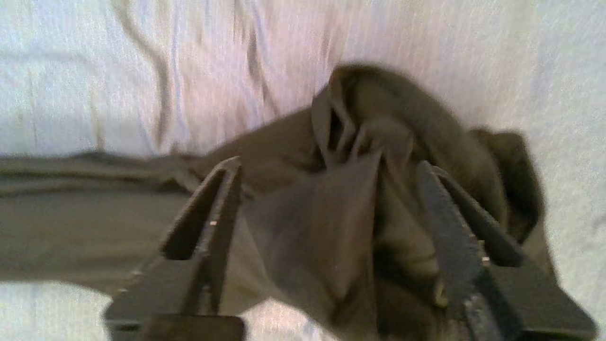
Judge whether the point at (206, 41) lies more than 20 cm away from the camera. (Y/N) Y.
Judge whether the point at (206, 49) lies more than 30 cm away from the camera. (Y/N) N.
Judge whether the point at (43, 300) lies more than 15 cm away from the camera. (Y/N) Y.
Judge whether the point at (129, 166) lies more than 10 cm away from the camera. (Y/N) Y.
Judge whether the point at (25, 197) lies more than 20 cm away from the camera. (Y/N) Y.
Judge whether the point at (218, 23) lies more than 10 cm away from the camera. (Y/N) Y.
